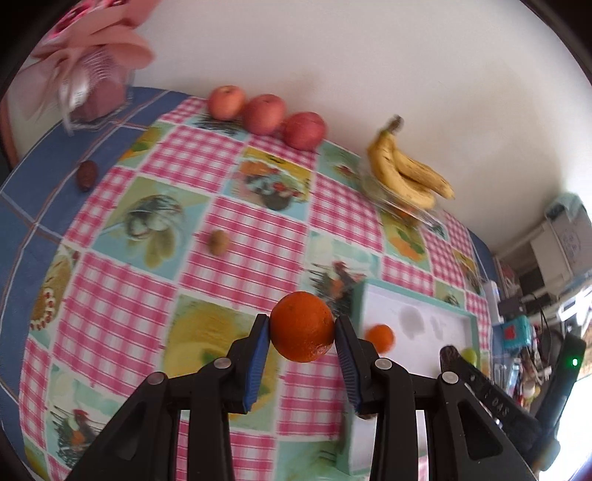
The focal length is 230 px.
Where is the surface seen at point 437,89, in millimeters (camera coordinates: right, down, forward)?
(270, -335, 288)

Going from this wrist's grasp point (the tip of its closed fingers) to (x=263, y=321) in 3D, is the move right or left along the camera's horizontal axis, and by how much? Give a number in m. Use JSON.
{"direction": "left", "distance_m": 0.018}

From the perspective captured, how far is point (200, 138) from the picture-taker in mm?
291

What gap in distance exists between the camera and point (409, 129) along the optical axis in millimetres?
378

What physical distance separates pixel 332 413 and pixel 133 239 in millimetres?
285

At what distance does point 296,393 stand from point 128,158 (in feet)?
1.211

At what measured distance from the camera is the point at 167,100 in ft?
1.033

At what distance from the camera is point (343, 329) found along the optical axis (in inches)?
4.09

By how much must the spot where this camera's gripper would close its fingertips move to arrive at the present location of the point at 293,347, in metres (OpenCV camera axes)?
(-0.003, 0.009, -0.022)

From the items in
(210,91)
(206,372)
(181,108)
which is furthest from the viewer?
(210,91)

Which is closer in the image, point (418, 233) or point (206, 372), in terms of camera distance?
point (206, 372)

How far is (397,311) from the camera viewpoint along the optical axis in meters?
0.295

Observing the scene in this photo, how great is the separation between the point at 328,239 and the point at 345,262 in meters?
0.037

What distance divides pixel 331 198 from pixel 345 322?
0.261 metres

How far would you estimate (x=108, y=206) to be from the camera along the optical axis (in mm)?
197

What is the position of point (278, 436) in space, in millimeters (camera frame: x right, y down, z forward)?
(-21, 170, 171)

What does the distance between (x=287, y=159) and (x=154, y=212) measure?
0.737 ft

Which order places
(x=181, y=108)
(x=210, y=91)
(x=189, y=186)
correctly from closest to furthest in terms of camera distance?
1. (x=189, y=186)
2. (x=181, y=108)
3. (x=210, y=91)

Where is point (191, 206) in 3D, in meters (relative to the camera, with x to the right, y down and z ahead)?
(-0.129, -0.065, 0.243)

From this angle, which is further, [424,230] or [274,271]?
[424,230]

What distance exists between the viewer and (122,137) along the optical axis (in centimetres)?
24.1

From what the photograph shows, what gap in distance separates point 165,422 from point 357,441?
0.234 m

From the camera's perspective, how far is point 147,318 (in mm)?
174

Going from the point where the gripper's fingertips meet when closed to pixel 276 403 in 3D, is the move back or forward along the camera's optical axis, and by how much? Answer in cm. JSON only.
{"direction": "forward", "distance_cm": 5.8}

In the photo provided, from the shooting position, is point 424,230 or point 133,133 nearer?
point 133,133

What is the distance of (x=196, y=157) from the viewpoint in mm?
273

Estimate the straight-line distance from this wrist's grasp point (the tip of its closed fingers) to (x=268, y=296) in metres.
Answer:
0.111
